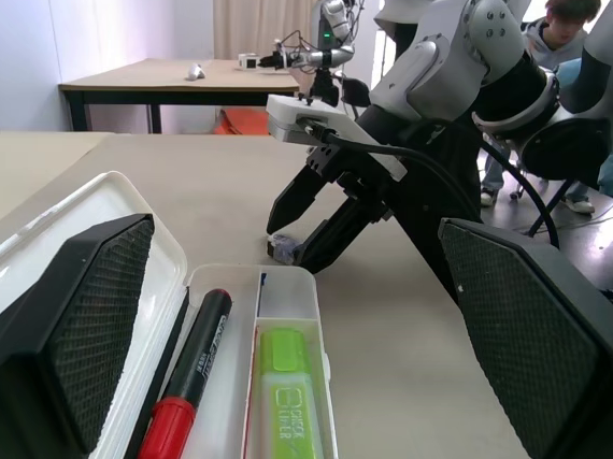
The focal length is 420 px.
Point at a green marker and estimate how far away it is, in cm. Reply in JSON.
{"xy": [291, 439], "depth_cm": 17.1}
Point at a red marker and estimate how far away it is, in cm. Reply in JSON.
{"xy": [174, 412], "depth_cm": 18.4}
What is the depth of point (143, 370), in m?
0.21
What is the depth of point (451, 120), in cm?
31.2
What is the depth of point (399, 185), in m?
0.31
